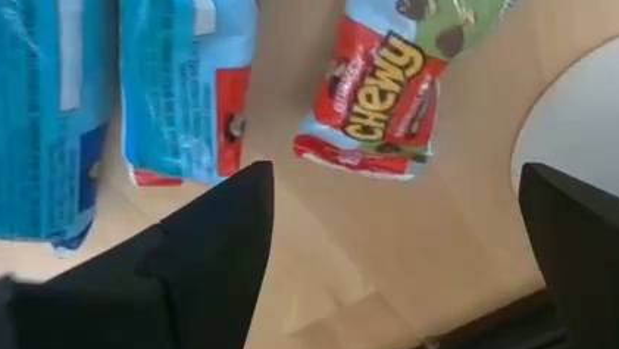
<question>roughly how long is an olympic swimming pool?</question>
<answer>50 metres</answer>
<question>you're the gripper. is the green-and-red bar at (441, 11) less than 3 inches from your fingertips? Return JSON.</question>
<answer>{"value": true}</answer>
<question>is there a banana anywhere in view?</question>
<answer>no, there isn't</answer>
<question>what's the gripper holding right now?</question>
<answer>it isn't holding anything, the space between its fingers is empty.</answer>
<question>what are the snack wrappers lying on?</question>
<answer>a light brown wooden-looking surface</answer>
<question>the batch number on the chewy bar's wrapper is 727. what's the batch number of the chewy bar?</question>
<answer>727</answer>
